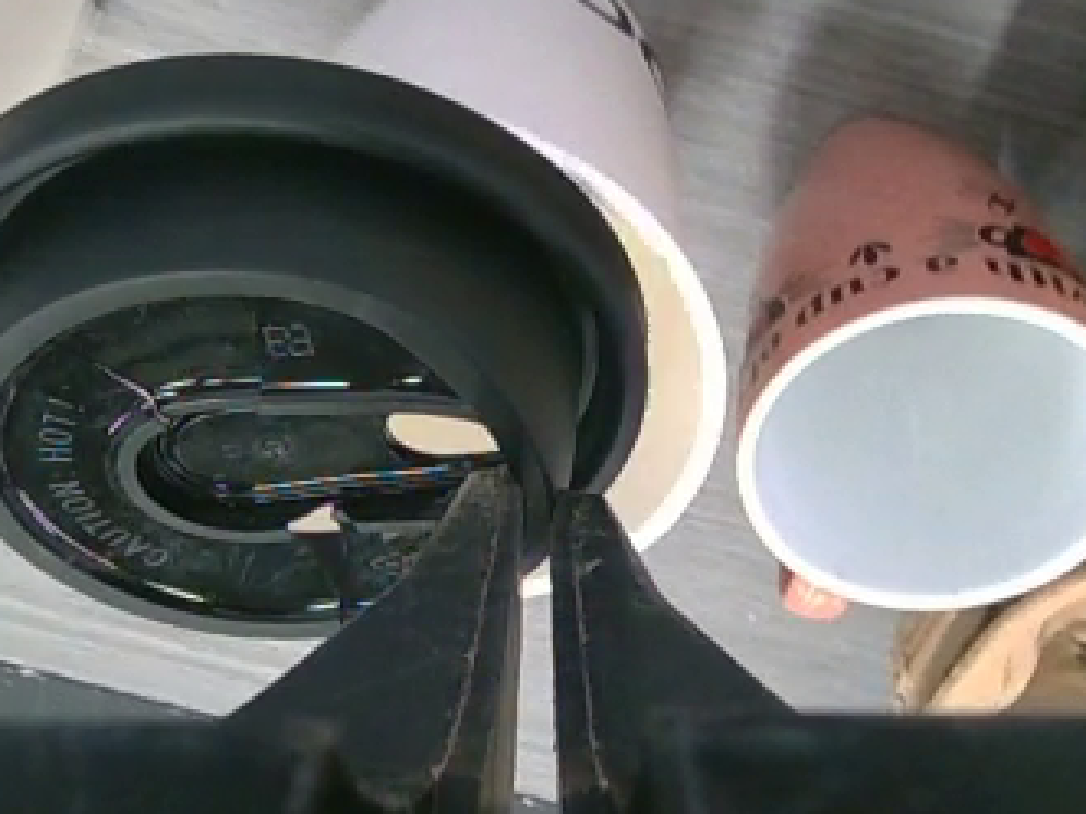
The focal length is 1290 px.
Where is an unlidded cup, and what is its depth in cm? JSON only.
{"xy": [950, 429], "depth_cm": 25.0}
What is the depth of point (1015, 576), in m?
0.231
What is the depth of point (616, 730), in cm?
7.7
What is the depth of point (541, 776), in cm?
41.1
